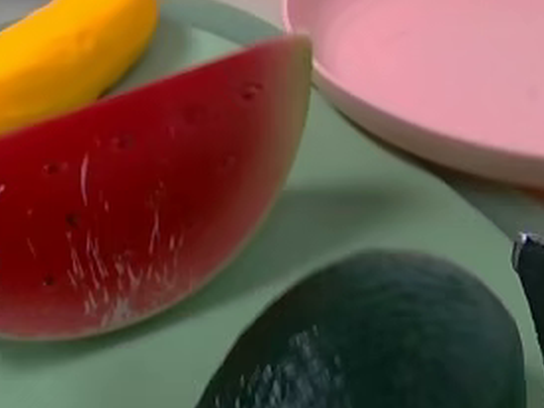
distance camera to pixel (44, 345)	20 centimetres.
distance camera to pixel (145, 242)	19 centimetres.
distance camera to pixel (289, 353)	14 centimetres.
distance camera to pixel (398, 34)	31 centimetres.
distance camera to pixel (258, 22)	33 centimetres.
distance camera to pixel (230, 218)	20 centimetres.
